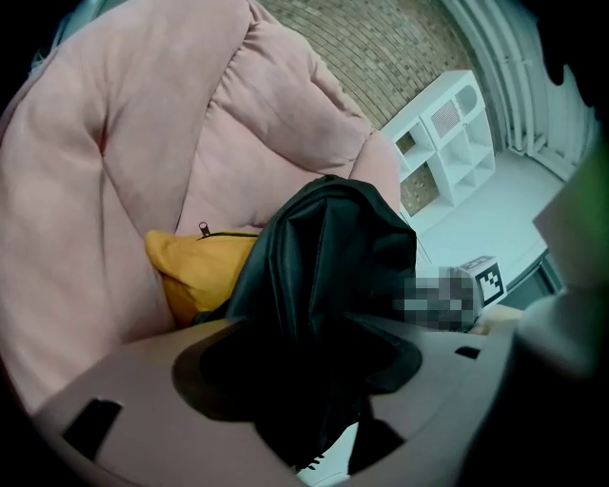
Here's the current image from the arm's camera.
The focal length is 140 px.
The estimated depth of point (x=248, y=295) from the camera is 97mm.
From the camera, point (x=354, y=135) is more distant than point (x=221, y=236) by 124mm.
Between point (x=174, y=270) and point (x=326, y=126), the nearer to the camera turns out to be point (x=174, y=270).
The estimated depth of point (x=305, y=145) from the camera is 230mm.
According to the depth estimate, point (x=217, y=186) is 167mm from the camera.
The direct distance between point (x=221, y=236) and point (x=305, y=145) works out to 216mm.
